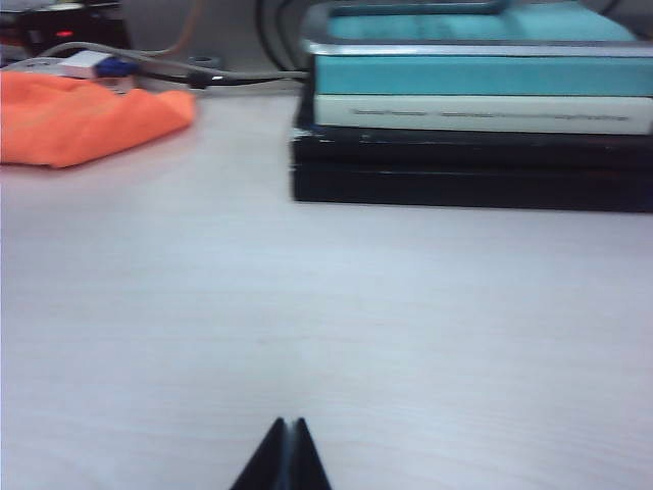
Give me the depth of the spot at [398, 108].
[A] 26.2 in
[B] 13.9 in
B
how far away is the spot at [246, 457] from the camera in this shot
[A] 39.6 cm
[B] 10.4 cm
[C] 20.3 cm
C
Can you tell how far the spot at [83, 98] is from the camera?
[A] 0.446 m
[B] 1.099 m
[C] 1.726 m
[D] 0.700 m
A
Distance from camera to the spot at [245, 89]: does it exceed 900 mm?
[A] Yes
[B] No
B
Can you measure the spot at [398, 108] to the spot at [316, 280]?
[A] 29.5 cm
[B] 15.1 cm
B
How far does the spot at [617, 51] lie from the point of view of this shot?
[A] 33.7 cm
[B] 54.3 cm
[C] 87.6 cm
A
